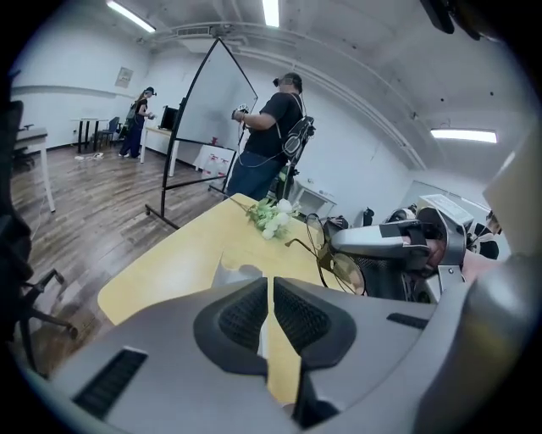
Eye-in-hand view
[request] Give an estimate of the distance between the point at pixel (231, 272) and pixel (332, 154). A rough figure will do.
[reply] 11 ft
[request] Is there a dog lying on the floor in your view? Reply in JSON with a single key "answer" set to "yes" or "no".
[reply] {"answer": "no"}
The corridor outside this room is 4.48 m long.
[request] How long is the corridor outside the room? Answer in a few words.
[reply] 4.48 m long
[request] Depth reading at pixel (166, 147)? A rough figure will do.
[reply] 9 ft
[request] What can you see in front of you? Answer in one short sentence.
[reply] I can see a yellow table with white flowers, a framed board on a stand, two standing people, a robot arm and my gripper.
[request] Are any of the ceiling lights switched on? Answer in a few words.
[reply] Yes, they are on.
[request] How far does pixel (332, 154) lie from the point of view of this shot? A rough figure will do.
[reply] 9 ft
[request] Give me the range from the camera to pixel (373, 150). A rough figure will do.
[reply] 8 ft
